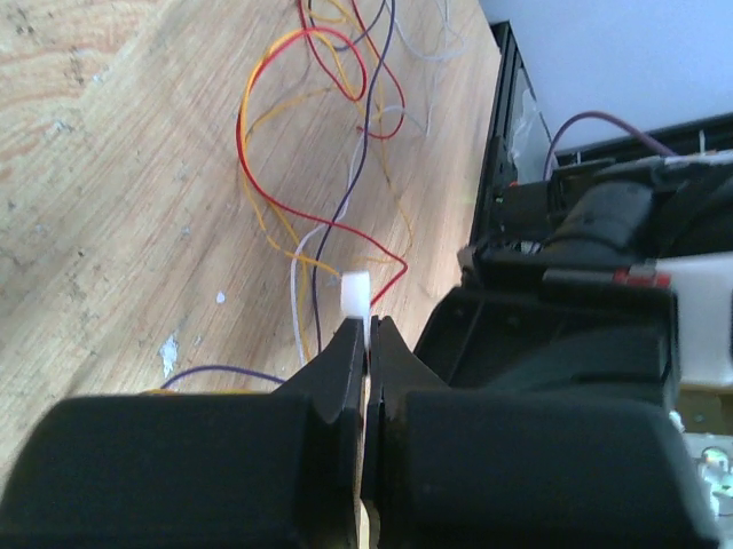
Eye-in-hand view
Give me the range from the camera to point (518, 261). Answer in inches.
It's about 8.6 inches away.

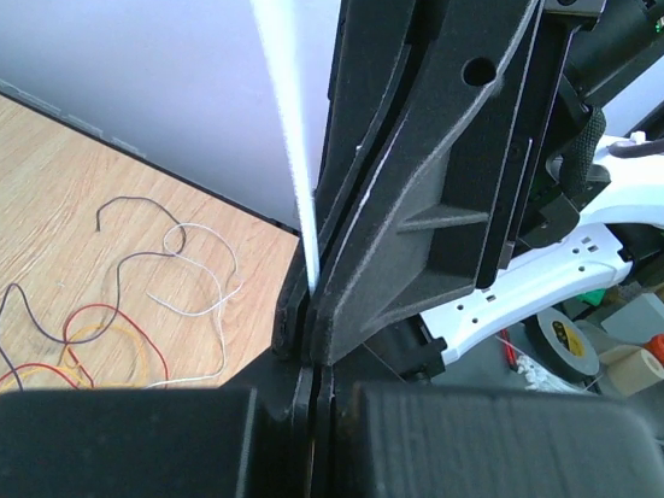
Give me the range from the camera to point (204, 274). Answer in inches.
It's about 22.2 inches away.

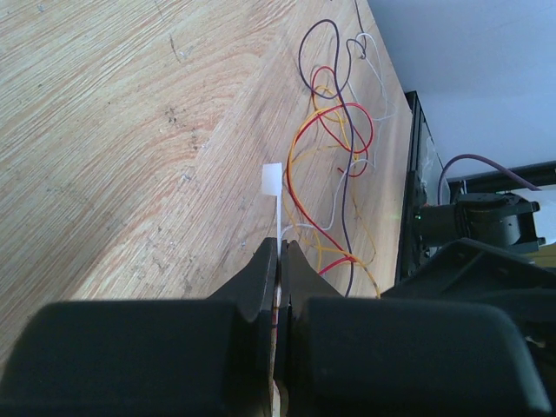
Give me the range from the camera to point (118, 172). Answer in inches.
It's about 6.4 inches away.

